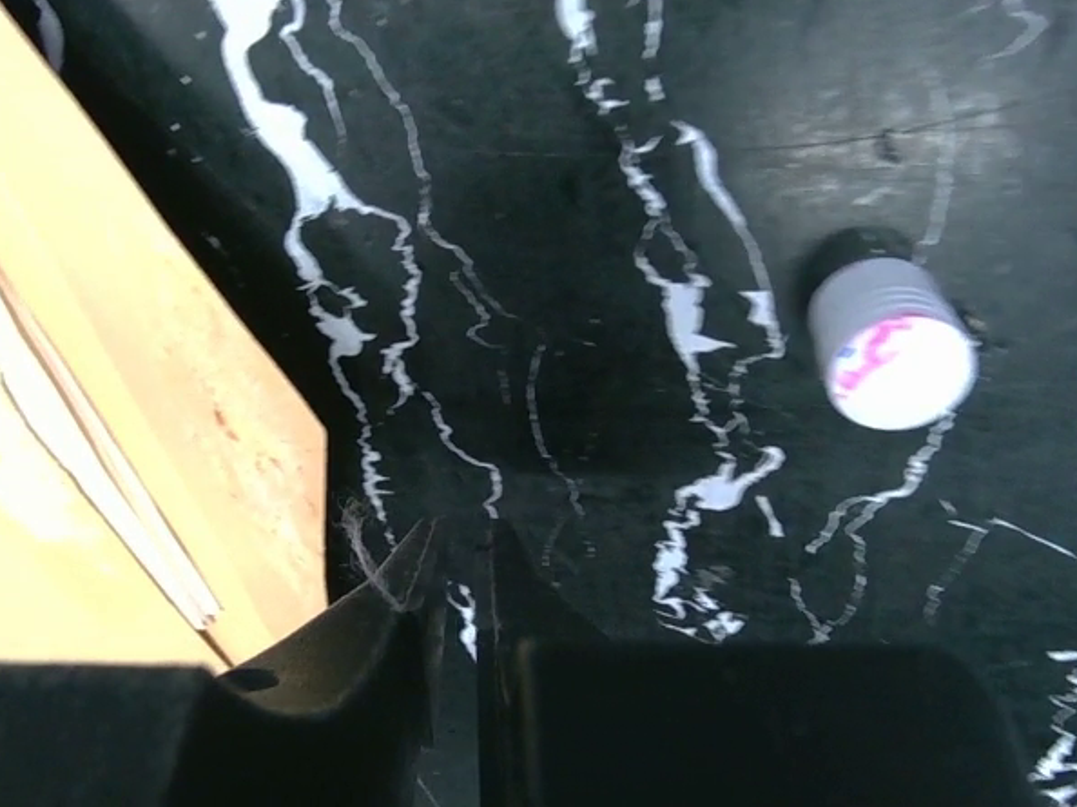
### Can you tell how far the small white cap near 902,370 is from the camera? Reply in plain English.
I'd say 115 millimetres.

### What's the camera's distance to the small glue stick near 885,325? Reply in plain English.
Maybe 113 millimetres.

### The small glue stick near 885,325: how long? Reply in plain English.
Maybe 33 millimetres.

